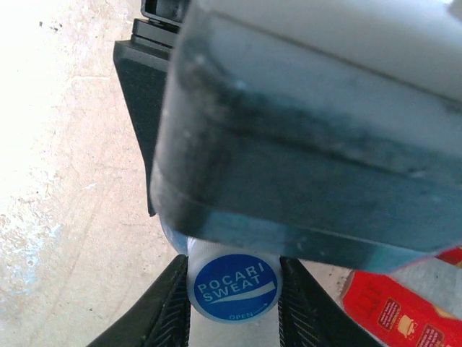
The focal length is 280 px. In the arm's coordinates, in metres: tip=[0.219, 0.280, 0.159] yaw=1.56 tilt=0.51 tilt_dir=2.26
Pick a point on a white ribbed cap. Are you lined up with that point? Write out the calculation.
White ribbed cap: pixel (234, 283)
Spot straight below the gripper: (235, 268)
Gap right in the picture ≈ -0.005 m
Gap up in the picture ≈ 0.001 m
Picture right, in the arm's axes = (cos(yaw), sin(yaw)) = (cos(1.56), sin(1.56)) = (0.011, 1.000)
Picture up, in the arm's axes = (-sin(yaw), cos(yaw)) = (-1.000, 0.011)
Move = gap right × picture right + gap up × picture up = -0.005 × (0.011, 1.000) + 0.001 × (-1.000, 0.011) = (-0.001, -0.005) m
Target = tip + move = (0.219, 0.280) + (-0.001, -0.005) = (0.218, 0.275) m
Length of the move = √((-0.001)² + (-0.005)²) = 0.005 m
Lined up (within 0.02 m)? 0.005 < 0.02, so yes
